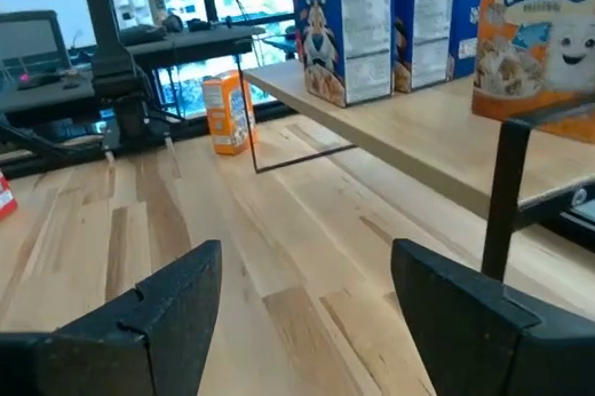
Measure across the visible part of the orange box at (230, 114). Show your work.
Real size ≈ 12.9 cm
Opposite edges: (223, 74), (237, 154)
Apparent size = √((237 − 223)² + (154 − 74)²) = 81 px
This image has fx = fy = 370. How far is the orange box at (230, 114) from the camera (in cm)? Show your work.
Depth = focal length × real size ÷ apparent size = 370 × 12.9 ÷ 81 = 58.9 cm
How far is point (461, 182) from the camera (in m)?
0.158
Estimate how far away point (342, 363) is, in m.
0.253
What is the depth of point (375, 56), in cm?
25.9
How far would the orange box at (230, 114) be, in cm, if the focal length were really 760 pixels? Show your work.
Depth = focal length × real size ÷ apparent size = 760 × 12.9 ÷ 81 = 121.0 cm
